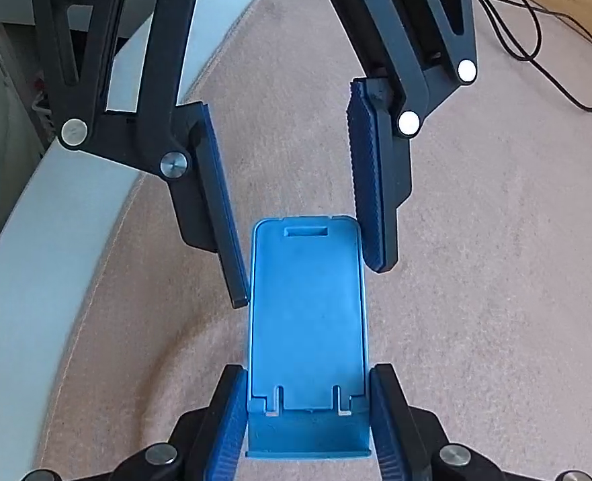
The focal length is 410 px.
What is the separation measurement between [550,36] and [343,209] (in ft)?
1.162

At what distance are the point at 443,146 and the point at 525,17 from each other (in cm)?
26.6

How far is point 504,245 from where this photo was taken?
216 mm

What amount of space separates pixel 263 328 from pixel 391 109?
74 millimetres

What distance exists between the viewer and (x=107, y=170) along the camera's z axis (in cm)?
18.6

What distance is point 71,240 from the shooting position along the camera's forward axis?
0.170 m

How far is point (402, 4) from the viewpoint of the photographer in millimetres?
107

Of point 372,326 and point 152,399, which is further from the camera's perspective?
point 372,326

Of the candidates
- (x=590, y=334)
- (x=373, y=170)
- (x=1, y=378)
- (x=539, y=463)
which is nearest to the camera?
(x=373, y=170)

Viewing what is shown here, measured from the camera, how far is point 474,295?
0.199 m

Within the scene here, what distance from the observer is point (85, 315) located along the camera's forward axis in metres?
0.159

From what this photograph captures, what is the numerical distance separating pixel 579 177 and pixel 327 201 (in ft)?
0.690

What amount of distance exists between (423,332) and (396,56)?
5.09 inches

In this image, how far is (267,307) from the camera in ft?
0.411

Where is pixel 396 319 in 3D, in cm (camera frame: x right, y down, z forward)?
(4.7, 3.6, 18.6)

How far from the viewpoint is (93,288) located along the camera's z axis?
164 mm

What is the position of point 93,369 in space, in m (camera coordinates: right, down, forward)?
(-0.084, 0.052, 0.151)

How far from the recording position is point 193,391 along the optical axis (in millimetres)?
155

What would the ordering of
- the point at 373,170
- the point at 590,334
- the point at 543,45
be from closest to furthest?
the point at 373,170 → the point at 590,334 → the point at 543,45

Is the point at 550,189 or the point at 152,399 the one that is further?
the point at 550,189

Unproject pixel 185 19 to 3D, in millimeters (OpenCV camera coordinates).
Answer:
(-26, -52, 85)

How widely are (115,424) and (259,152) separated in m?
0.145

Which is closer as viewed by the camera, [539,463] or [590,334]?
[539,463]
